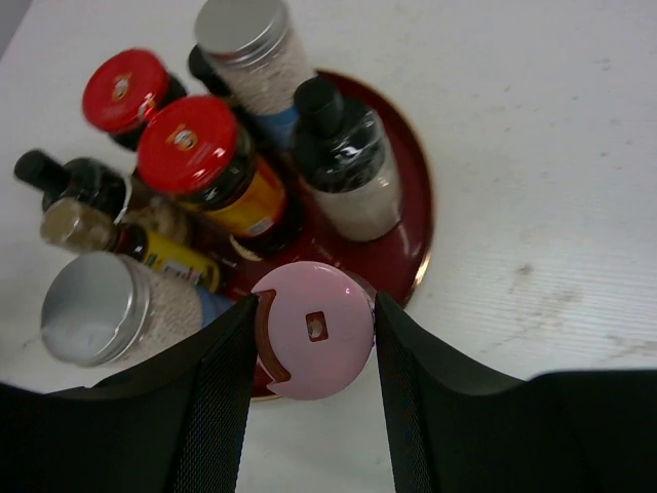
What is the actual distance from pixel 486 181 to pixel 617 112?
0.113 m

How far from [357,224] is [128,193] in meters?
0.176

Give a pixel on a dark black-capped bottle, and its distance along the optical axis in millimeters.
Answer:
[62,177], 274 millimeters

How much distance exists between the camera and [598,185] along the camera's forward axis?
29.9 centimetres

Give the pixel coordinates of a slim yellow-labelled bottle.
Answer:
(154,247)

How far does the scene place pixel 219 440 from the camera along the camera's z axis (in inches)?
3.67

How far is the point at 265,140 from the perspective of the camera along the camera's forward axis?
1.064 feet

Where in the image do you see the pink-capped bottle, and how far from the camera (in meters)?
[313,334], 0.137 meters

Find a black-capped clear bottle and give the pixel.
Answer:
(344, 154)

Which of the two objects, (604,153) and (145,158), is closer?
(145,158)

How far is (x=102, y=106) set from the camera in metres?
0.271

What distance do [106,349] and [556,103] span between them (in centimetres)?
36.4

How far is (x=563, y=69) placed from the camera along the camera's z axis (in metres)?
0.335

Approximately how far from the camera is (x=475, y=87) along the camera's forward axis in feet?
1.155

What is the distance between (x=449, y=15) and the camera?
384 millimetres

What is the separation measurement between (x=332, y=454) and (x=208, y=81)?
0.291 m

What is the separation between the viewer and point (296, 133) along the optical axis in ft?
0.801

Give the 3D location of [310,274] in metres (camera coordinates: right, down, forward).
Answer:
(-0.007, 0.009, 0.141)

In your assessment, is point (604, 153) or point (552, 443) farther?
point (604, 153)

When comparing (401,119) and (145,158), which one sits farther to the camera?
(401,119)

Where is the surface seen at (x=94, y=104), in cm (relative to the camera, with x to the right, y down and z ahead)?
(-16.1, -10.0, 27.4)
